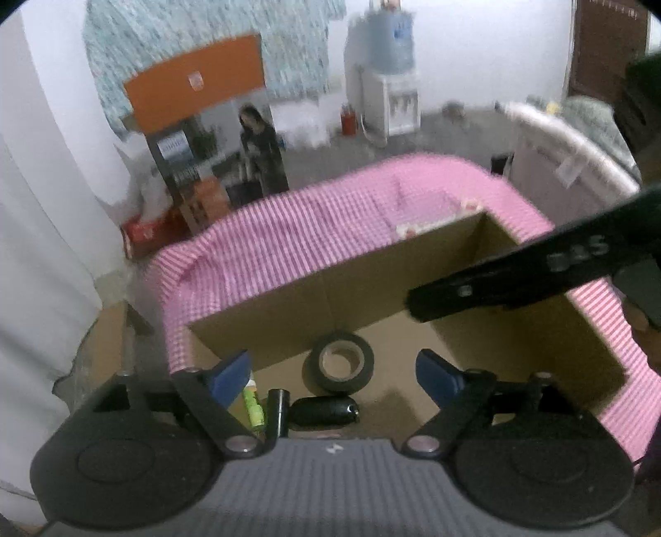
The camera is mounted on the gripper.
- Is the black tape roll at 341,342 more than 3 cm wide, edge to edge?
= yes
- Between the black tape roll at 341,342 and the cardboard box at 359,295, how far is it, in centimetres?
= 5.7
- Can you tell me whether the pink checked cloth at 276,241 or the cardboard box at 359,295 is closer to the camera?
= cardboard box
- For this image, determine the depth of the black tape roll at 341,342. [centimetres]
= 32.7
